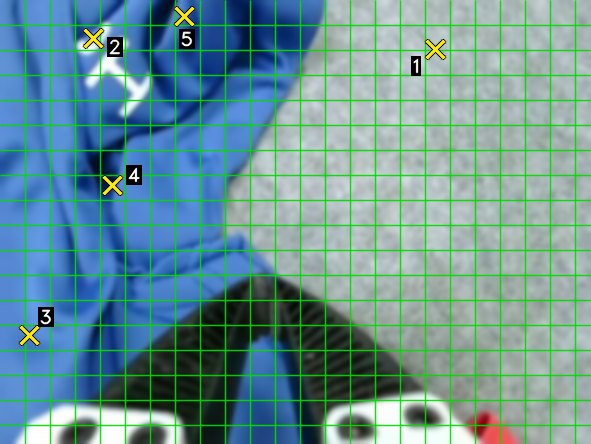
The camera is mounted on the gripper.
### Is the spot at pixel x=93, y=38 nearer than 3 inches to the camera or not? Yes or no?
no

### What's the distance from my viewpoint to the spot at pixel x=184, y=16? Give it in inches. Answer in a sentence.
The spot at pixel x=184, y=16 sits 5.9 inches from the camera.

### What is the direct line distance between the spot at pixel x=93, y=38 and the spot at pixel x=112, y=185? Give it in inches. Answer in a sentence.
A string stretched from the spot at pixel x=93, y=38 to the spot at pixel x=112, y=185 would measure 2.0 inches.

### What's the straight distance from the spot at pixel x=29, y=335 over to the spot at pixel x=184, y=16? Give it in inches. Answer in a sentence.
The segment joining the spot at pixel x=29, y=335 and the spot at pixel x=184, y=16 has a length of 4.5 inches.

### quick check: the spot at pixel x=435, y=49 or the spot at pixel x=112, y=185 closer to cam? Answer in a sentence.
Of the spot at pixel x=435, y=49 and the spot at pixel x=112, y=185, nearest the camera position is the spot at pixel x=112, y=185.

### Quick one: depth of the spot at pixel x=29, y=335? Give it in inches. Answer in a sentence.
The spot at pixel x=29, y=335 appears at a camera distance of 4.8 inches.

